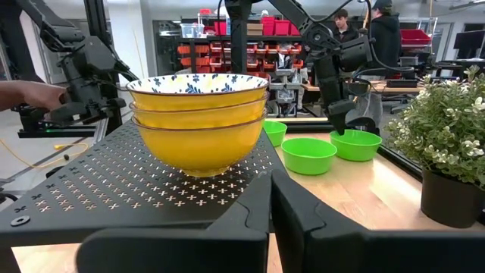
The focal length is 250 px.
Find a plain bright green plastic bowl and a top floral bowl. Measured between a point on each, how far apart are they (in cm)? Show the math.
Plain bright green plastic bowl: at (275, 128), depth ~ 74.0 cm
Top floral bowl: at (152, 98), depth ~ 17.1 cm
Gap across the image ~ 16.3 cm
Depth gap = 74.0 - 17.1 = 56.9 cm
Distance = sqrt(gap across the image**2 + depth gap**2) = sqrt(16.3**2 + 56.9**2) = 59.2 cm
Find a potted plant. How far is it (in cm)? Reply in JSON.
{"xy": [438, 133], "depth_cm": 32.3}
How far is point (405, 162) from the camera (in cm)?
56.9
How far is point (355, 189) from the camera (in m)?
0.477
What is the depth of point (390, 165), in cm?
58.2
